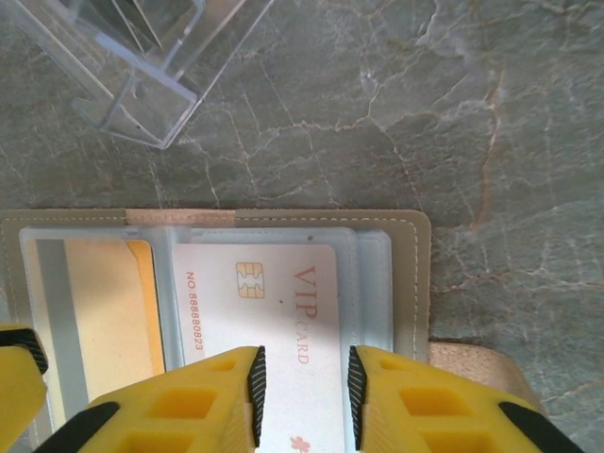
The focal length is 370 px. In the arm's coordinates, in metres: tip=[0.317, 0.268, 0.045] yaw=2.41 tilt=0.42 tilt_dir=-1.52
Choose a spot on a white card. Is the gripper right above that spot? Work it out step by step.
White card: at (269, 296)
Where the gripper would land: (326, 329)
Gap right in the image ≈ -0.019 m
Gap up in the image ≈ 0.009 m
Image right, in the arm's axes = (cos(yaw), sin(yaw)) = (cos(2.41), sin(2.41)) = (-0.744, 0.668)
Image up, in the arm's axes = (-sin(yaw), cos(yaw)) = (-0.668, -0.744)
Move = gap right × image right + gap up × image up = -0.019 × (-0.744, 0.668) + 0.009 × (-0.668, -0.744) = (0.008, -0.019) m
Target = tip + move = (0.317, 0.268) + (0.008, -0.019) = (0.325, 0.249) m
Distance to move = √(0.008² + (-0.019)²) = 0.021 m
Lined up (within 0.02 m)? 0.021 ≥ 0.02, so no
